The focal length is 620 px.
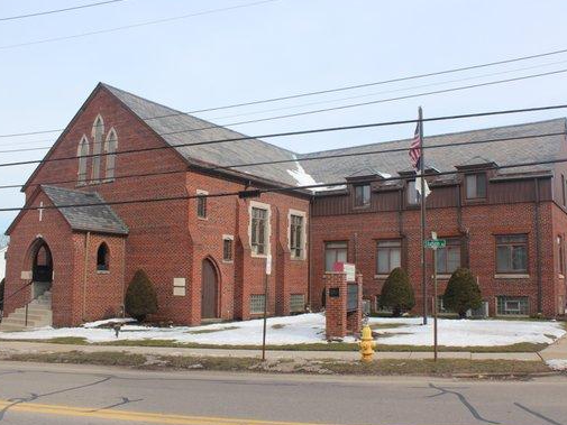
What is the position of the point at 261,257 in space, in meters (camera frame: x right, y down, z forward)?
(-1.06, 2.14, 29.41)

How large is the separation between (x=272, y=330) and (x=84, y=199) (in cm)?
1117

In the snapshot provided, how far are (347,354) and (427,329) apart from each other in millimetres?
6232

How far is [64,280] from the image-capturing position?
24705mm

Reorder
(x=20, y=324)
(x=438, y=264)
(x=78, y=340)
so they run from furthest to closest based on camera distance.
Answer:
(x=438, y=264)
(x=20, y=324)
(x=78, y=340)

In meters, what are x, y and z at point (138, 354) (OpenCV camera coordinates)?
(-3.83, 3.77, 16.44)

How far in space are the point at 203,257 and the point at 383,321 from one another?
7.93 m

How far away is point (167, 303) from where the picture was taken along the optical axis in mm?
25571

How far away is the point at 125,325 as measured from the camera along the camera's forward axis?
24.6 metres

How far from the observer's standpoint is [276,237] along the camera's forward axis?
30.4 metres

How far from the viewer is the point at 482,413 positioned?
337 inches

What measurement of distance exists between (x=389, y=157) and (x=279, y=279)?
9992 millimetres

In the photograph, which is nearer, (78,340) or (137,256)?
(78,340)

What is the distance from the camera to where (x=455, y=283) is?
26443 mm

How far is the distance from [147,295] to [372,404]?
55.6 ft

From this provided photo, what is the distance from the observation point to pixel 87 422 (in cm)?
814

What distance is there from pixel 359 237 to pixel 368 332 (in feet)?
57.7

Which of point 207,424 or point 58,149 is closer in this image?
point 207,424

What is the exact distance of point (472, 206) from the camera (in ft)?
94.0

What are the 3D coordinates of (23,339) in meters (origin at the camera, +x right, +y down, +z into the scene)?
(-8.91, 4.35, 21.43)

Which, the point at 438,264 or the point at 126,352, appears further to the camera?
the point at 438,264

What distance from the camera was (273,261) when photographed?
30449 mm

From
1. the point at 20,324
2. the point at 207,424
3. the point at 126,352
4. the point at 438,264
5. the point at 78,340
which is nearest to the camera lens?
the point at 207,424
